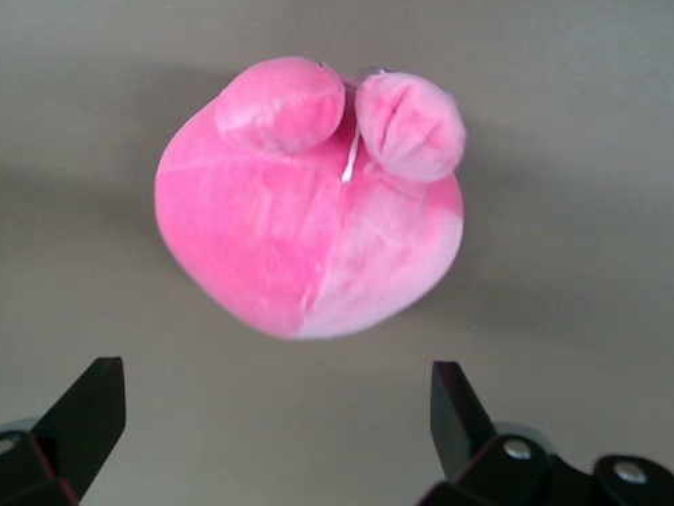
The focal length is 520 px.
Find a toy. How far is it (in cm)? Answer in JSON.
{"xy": [309, 209], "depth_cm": 25.2}
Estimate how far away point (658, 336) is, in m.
0.421
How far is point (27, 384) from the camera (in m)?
0.430
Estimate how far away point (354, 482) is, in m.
0.454
